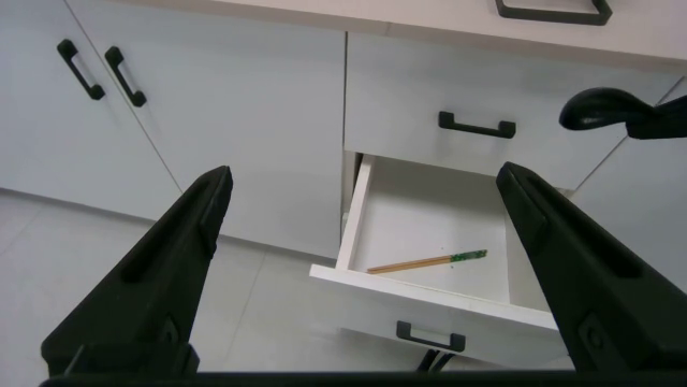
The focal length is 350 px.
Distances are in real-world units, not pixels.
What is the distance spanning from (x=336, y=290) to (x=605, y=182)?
43.3 centimetres

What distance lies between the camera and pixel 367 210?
739 millimetres

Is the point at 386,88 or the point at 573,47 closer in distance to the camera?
the point at 573,47

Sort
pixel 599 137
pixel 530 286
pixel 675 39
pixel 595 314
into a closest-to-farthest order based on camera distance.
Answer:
pixel 595 314
pixel 675 39
pixel 599 137
pixel 530 286

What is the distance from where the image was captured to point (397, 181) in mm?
779

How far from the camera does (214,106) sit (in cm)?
58.9

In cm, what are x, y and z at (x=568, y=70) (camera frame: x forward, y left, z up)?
(39.3, -25.8, 14.4)

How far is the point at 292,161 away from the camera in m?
0.658

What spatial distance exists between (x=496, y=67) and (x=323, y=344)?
29.55 inches

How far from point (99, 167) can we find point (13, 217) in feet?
1.812

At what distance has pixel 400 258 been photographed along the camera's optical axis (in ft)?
2.210

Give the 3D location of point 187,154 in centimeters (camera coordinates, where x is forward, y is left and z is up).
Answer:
(71.9, 32.8, 8.6)

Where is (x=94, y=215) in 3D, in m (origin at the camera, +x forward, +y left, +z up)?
(1.107, 0.811, -0.065)

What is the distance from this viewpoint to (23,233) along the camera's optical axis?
106.9cm

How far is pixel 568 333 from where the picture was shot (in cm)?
9.1

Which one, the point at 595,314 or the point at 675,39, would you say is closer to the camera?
the point at 595,314

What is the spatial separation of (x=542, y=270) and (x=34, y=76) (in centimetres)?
87.5

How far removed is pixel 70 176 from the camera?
92.6 centimetres

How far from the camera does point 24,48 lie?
1.929ft

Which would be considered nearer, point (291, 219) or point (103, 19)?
point (103, 19)

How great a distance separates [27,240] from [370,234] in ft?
3.623

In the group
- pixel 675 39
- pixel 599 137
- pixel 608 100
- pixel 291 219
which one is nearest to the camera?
pixel 608 100

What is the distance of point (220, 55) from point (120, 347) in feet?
1.676
